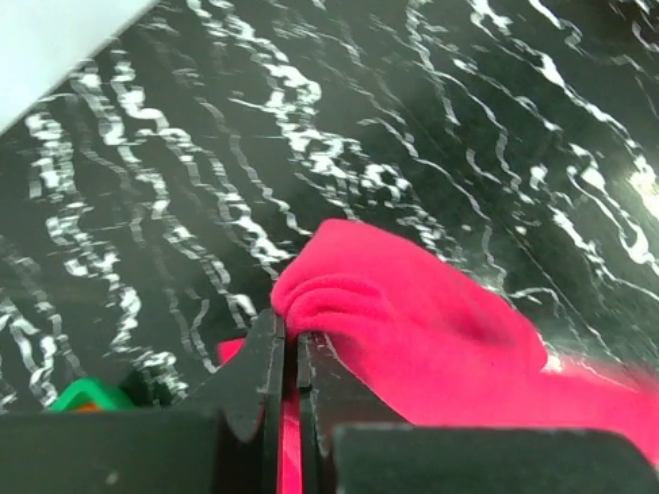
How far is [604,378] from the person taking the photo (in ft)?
1.550

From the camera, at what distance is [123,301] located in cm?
54.6

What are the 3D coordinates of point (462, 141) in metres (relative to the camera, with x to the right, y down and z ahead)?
(0.127, -0.102, 0.516)

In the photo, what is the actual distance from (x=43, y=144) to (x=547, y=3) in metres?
0.552

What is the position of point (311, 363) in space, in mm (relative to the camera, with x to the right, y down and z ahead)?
(-3, 22, 99)

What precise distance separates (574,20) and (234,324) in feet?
1.447

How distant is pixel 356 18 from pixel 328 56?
49 mm

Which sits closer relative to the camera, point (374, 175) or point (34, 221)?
point (374, 175)

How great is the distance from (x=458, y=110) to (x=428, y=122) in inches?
1.20

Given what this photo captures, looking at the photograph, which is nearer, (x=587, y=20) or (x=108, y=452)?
(x=108, y=452)

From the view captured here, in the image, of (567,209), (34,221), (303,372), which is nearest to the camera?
(303,372)

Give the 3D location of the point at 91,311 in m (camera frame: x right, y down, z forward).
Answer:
(-0.255, 0.070, 0.549)

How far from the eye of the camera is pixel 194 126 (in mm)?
558

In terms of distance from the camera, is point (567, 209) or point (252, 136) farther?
point (252, 136)

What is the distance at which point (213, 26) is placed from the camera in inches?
22.42

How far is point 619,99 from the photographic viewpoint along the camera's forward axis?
19.70 inches

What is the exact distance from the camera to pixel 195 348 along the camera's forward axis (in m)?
0.528

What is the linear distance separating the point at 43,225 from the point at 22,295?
0.267ft

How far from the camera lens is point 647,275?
479 mm

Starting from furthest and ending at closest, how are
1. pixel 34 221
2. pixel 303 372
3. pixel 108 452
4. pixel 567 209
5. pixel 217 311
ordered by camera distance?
pixel 34 221 → pixel 217 311 → pixel 567 209 → pixel 303 372 → pixel 108 452

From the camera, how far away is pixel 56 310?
555 mm

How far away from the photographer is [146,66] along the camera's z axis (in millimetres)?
575

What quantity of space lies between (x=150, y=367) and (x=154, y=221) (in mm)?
153
